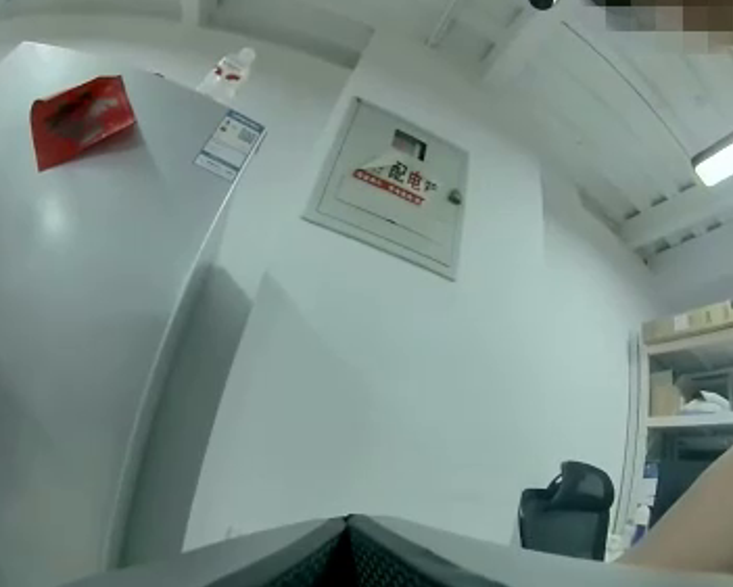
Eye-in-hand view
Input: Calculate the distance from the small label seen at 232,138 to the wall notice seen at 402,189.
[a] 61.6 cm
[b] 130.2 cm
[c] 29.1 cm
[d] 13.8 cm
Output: a
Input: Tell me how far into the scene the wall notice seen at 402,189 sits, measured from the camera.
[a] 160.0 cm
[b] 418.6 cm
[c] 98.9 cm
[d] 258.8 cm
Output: c
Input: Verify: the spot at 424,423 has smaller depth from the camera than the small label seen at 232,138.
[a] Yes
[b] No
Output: b
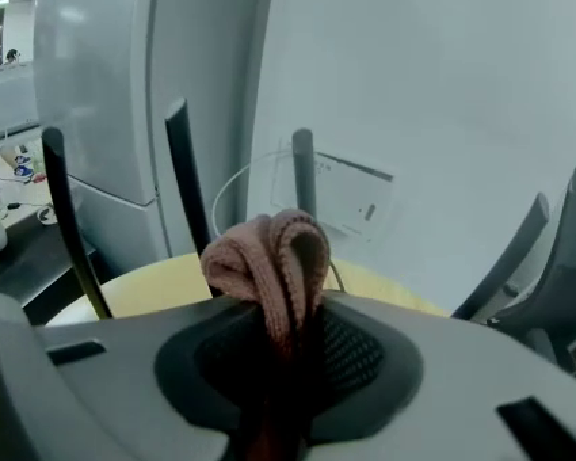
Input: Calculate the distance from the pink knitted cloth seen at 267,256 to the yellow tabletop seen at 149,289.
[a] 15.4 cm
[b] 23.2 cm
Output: b
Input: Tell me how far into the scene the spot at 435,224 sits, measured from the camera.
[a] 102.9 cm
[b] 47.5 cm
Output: b
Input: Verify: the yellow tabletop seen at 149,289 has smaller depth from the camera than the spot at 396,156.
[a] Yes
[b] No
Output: a
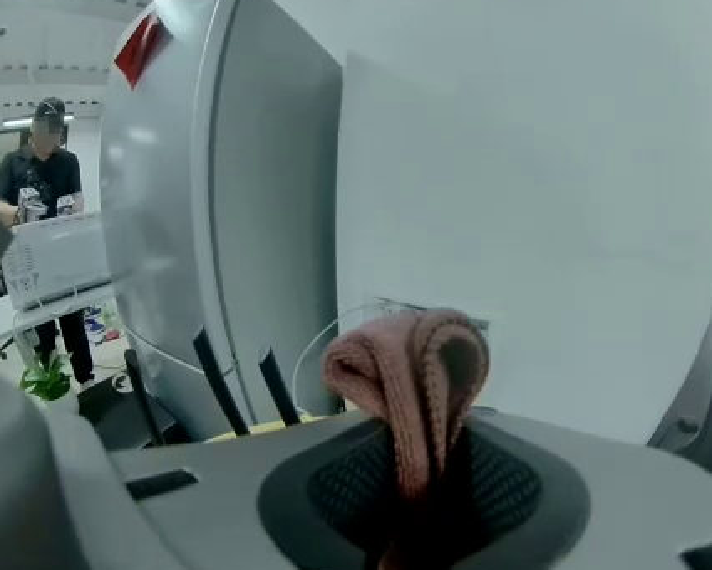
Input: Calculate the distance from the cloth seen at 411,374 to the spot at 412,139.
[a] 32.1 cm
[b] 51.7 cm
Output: b
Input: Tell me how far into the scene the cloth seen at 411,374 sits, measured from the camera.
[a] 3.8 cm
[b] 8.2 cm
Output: b
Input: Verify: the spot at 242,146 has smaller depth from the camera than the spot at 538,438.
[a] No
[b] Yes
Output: a
